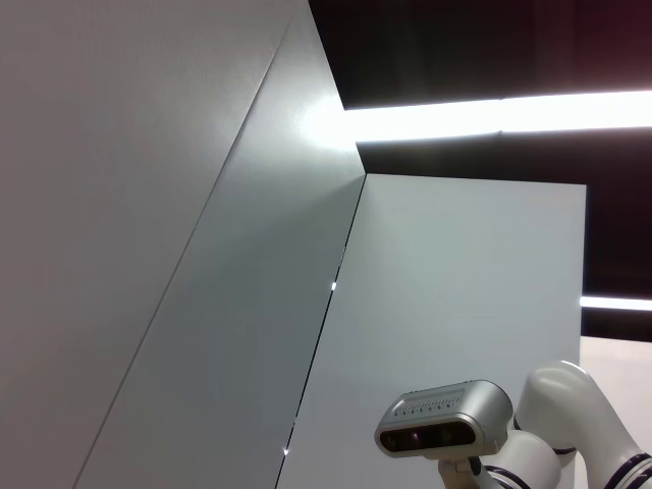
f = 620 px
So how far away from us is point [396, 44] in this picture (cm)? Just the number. 342.4
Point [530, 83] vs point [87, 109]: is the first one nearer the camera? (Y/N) N.
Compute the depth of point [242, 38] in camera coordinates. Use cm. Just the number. 77.2
